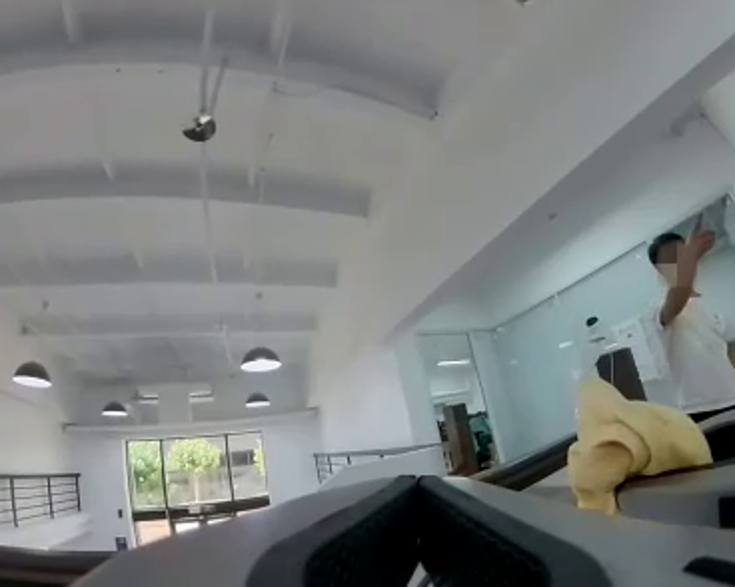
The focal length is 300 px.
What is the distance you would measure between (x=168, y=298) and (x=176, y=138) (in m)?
2.507

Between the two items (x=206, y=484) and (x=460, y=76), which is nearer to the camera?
(x=460, y=76)

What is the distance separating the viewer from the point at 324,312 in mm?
5329

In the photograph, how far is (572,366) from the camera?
9.668 feet

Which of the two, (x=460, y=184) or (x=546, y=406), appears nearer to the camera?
(x=460, y=184)

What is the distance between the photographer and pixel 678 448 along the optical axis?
0.099m

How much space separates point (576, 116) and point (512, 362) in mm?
3326

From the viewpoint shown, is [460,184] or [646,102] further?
[460,184]

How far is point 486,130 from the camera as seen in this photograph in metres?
1.851

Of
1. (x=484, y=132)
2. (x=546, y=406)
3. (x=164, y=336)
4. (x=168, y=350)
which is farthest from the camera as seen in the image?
(x=168, y=350)

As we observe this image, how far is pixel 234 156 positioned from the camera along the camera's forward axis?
2.783 m

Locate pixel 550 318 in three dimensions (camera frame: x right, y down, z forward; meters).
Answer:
(2.253, 0.273, 3.293)

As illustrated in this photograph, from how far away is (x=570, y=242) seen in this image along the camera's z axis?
118.91 inches

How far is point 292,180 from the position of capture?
10.402 feet

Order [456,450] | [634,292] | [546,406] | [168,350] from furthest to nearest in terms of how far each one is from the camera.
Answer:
1. [168,350]
2. [546,406]
3. [634,292]
4. [456,450]

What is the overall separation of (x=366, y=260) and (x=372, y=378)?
61.46 inches

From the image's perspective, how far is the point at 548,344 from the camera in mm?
3284

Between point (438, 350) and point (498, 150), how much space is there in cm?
275.6

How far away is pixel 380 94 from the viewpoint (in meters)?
2.229

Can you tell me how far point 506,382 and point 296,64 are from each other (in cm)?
429.1

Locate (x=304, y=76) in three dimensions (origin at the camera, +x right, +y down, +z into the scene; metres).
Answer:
(-0.494, -1.585, 2.004)

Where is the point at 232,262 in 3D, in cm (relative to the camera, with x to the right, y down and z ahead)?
(-185.4, -44.5, 407.8)

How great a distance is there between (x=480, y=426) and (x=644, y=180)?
3664mm
